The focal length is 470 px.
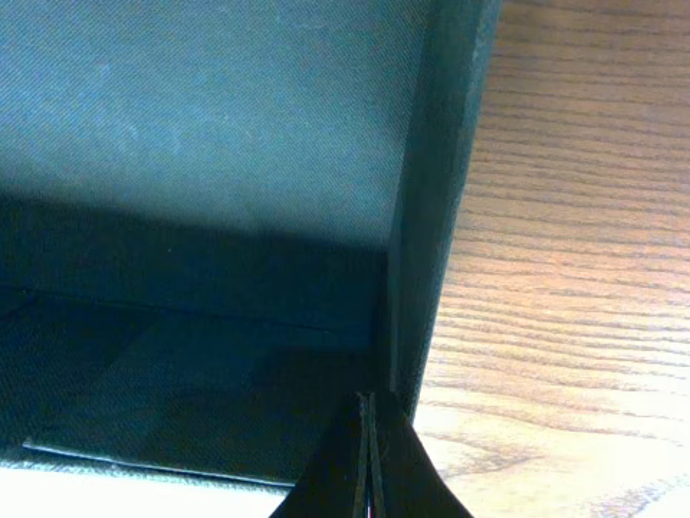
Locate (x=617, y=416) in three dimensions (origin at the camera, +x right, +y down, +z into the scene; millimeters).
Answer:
(110, 64, 184)

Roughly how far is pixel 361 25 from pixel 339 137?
0.115ft

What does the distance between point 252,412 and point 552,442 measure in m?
0.13

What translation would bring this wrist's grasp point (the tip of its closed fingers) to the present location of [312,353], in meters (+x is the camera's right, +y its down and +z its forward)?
(-0.014, -0.003, 0.063)

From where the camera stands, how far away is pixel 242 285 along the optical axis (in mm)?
170

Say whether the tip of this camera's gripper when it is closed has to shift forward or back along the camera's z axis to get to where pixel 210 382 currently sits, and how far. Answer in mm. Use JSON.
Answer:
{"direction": "forward", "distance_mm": 40}

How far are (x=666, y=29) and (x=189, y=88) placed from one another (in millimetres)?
156

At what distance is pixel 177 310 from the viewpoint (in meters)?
0.17

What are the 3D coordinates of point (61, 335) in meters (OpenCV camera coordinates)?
(-0.088, 0.024, 0.148)

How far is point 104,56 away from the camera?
15.0cm

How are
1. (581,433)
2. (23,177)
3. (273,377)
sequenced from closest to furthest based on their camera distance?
(273,377) → (23,177) → (581,433)

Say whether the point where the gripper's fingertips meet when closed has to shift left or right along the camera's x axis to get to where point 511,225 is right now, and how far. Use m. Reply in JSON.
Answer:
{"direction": "right", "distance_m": 0.056}

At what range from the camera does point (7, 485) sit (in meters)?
0.19

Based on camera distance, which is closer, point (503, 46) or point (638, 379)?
point (503, 46)

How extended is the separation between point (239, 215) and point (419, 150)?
65mm

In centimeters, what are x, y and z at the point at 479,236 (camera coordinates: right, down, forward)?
(4.8, -0.8, 16.4)

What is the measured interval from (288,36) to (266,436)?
4.65 inches

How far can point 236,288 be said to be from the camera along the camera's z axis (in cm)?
17.1

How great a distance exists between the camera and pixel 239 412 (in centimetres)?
12.4

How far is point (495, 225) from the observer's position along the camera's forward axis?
0.16 m

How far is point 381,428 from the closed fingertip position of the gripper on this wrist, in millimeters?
20

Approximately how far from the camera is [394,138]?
0.15 m

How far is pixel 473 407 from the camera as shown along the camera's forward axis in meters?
0.18

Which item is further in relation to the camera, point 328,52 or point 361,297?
point 361,297

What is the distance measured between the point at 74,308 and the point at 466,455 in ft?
0.52

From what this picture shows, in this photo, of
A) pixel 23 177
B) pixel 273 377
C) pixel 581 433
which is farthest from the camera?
pixel 581 433
